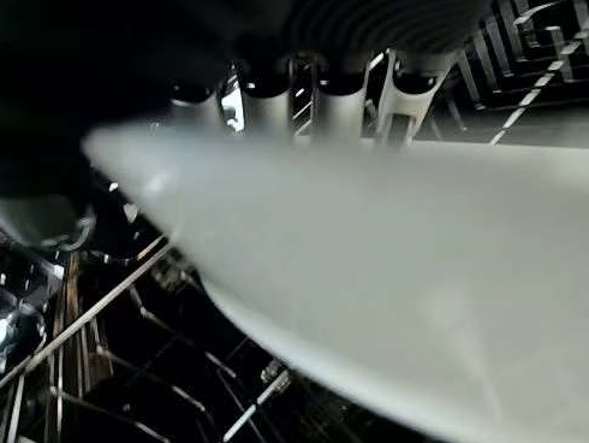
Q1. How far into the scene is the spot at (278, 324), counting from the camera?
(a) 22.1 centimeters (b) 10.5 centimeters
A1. (b) 10.5 centimeters

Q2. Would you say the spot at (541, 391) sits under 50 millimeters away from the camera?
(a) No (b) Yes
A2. (a) No

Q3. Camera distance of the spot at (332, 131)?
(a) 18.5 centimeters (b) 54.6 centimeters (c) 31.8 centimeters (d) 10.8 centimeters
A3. (d) 10.8 centimeters

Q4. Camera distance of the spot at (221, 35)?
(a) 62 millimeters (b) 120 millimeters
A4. (a) 62 millimeters

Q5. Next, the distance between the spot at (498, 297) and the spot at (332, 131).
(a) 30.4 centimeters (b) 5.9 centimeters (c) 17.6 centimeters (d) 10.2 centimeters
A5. (b) 5.9 centimeters

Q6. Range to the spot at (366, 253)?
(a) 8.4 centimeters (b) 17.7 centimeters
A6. (a) 8.4 centimeters

